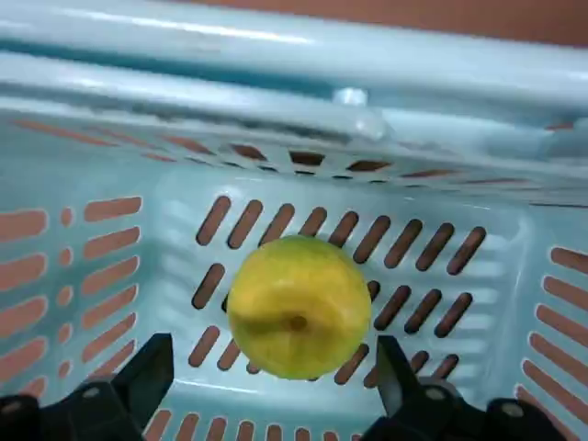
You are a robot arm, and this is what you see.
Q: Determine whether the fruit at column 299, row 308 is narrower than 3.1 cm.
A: No.
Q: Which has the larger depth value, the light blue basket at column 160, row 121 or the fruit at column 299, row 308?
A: The fruit.
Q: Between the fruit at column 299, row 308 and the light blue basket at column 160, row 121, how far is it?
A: 12.5 cm.
